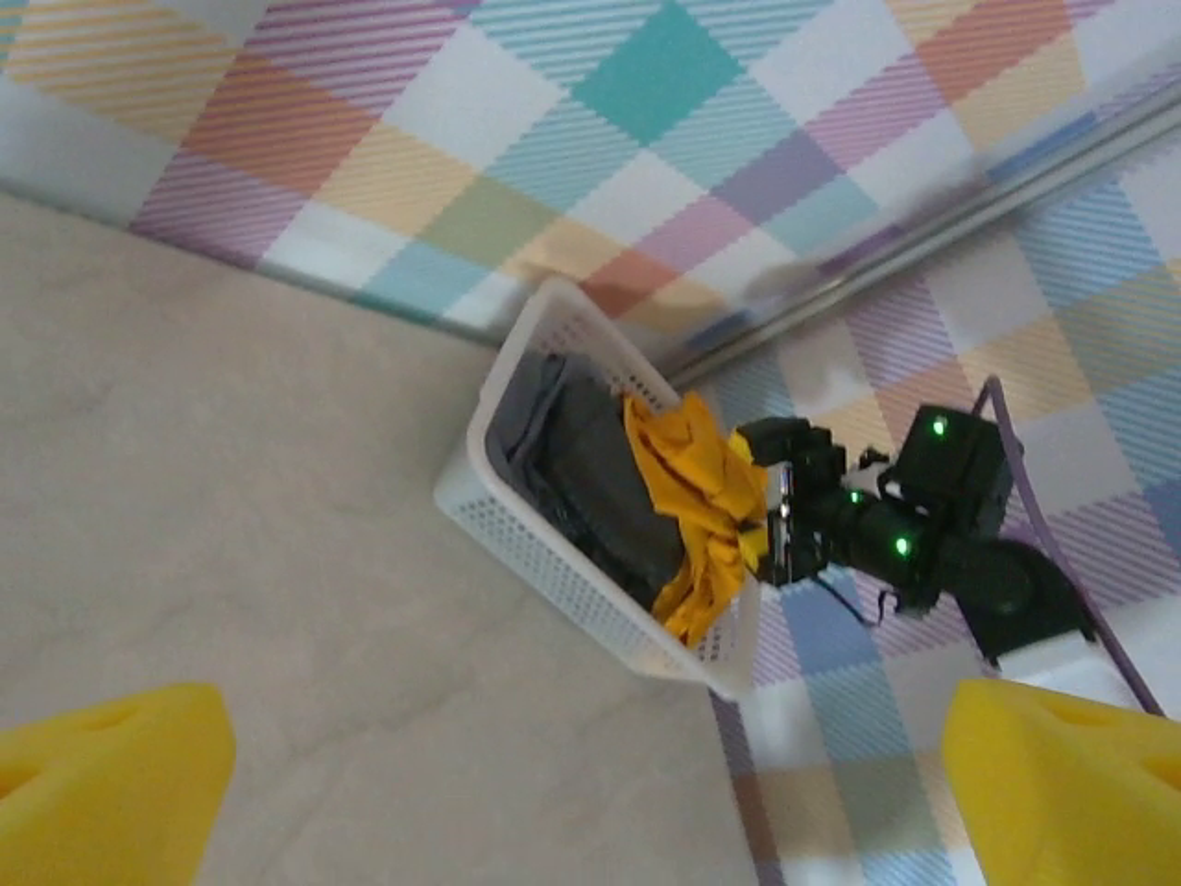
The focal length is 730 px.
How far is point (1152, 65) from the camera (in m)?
0.587
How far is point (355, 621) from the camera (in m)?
0.498
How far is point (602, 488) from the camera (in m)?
0.597
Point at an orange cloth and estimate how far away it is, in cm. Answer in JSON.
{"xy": [698, 480], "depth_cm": 63.1}
